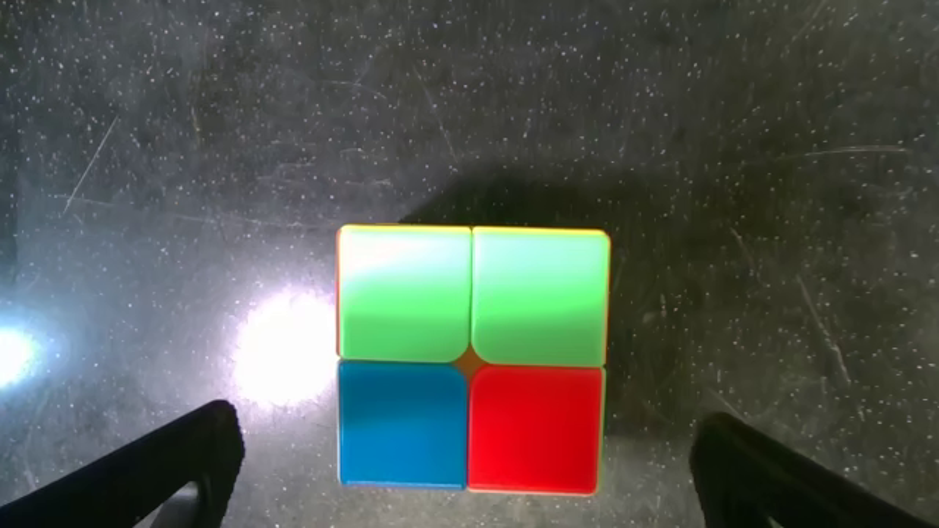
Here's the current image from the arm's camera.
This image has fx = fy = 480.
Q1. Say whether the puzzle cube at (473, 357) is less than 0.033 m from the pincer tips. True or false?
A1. true

